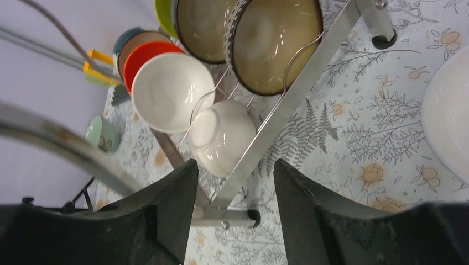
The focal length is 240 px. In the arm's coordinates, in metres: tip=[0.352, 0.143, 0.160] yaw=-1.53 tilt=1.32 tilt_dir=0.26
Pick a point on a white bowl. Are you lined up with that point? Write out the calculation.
White bowl: at (221, 135)
Where the gripper would land if lowered straight down: (331, 189)
Gap right in the image ≈ -0.082 m
Gap up in the image ≈ 0.058 m
Image right, in the arm's axes = (cos(yaw), sin(yaw)) = (cos(-1.53), sin(-1.53)) = (0.041, -0.999)
Image up, in the arm's axes = (-sin(yaw), cos(yaw)) = (0.999, 0.041)
Move = gap right * image right + gap up * image up = -0.082 * (0.041, -0.999) + 0.058 * (0.999, 0.041) = (0.055, 0.084) m
Target = tip + move = (0.352, 0.143) + (0.055, 0.084) = (0.407, 0.227) m
Distance to move = sqrt(0.055^2 + 0.084^2) = 0.100 m
Lined up (within 0.02 m)? 0.100 >= 0.02, so no
